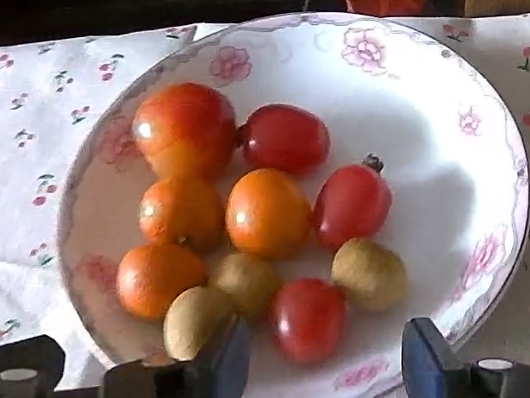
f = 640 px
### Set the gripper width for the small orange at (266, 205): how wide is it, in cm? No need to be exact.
Around 3 cm

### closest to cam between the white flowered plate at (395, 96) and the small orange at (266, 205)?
The small orange

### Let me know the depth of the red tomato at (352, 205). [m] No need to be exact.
Around 0.23 m

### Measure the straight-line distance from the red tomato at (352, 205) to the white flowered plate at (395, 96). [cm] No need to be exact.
Around 7 cm

